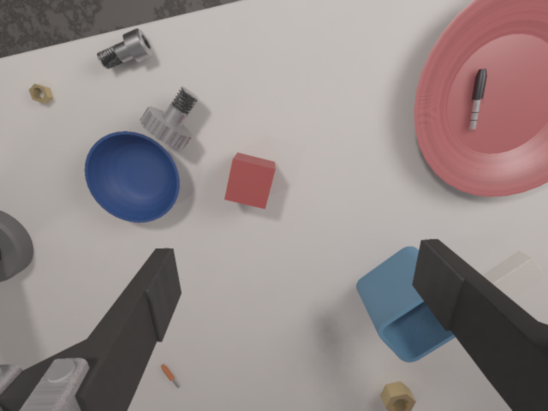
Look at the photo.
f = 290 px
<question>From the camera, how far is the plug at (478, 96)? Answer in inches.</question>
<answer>11.3 in.</answer>
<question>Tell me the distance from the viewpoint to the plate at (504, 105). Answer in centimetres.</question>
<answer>29.8 cm.</answer>
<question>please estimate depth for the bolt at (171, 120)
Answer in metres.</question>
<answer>0.271 m.</answer>
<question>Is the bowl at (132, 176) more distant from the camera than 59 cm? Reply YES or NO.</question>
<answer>NO.</answer>
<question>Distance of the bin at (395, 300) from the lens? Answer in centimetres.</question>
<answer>30.3 cm.</answer>
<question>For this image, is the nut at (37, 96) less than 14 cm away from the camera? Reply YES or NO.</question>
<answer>NO.</answer>
